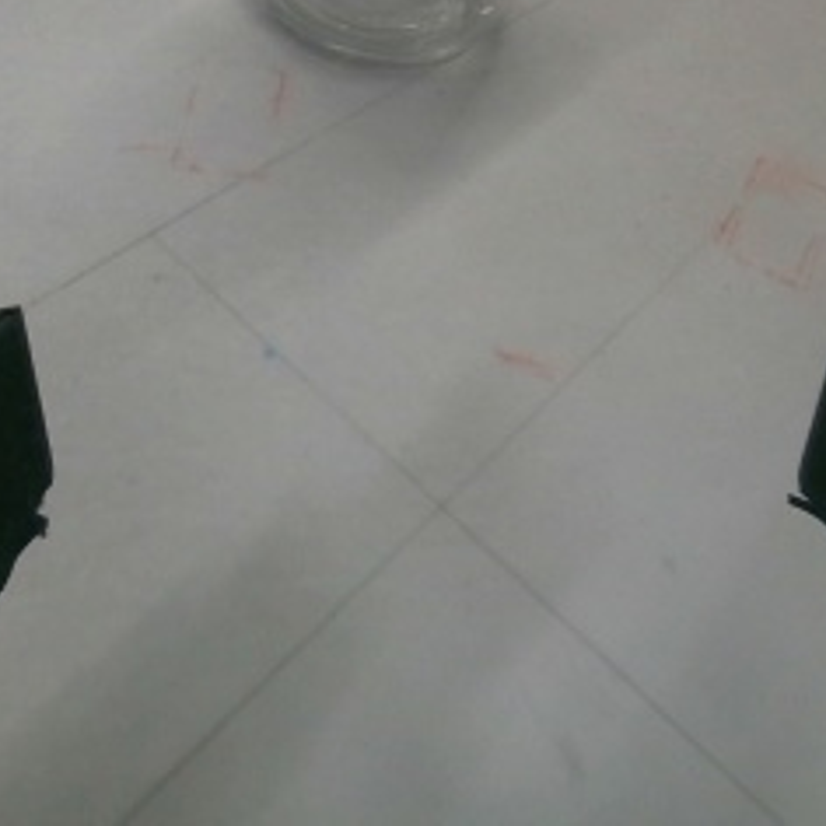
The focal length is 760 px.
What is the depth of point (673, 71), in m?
0.233
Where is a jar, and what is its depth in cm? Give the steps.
Pixel: (390, 19)
Opposite edges: (285, 26), (491, 26)
Span in pixels = 491 - 285 = 206 px
Physical span ~ 6.3 cm
Depth = focal length * physical span / span in pixels = 760 * 6.3 / 206 = 23.2 cm
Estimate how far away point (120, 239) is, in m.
0.172
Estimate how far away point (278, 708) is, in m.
0.126
